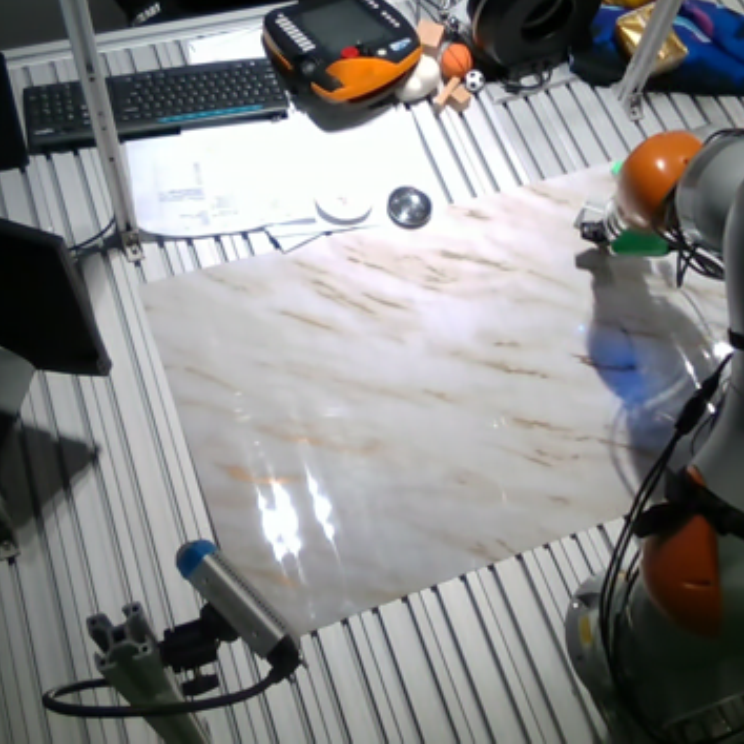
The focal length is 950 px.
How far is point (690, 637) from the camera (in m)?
0.992
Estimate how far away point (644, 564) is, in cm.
100.1
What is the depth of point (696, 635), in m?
0.986
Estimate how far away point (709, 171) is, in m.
1.052
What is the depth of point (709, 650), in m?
0.998
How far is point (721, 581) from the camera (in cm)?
95.7
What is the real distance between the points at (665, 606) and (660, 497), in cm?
11.3
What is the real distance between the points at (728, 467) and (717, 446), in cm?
2.7
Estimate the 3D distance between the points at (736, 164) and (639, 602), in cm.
47.9
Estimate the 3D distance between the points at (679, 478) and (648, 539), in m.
0.072
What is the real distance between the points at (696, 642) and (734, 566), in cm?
9.9
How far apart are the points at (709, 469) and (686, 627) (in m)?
0.166
